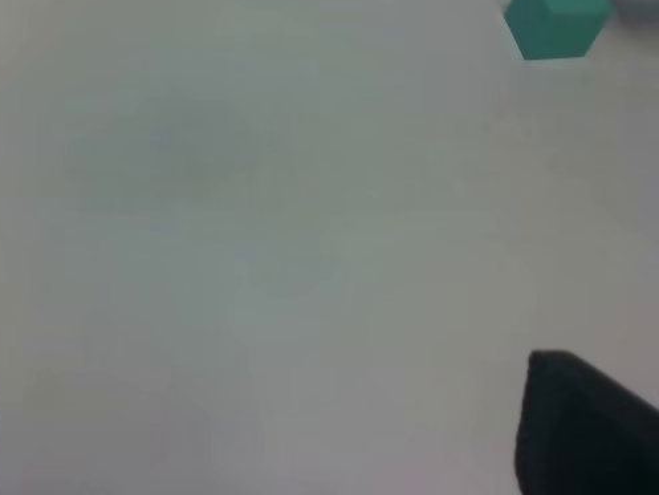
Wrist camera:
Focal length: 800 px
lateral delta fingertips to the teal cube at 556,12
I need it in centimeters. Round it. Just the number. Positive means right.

18

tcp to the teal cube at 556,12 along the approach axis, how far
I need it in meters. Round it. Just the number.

0.37

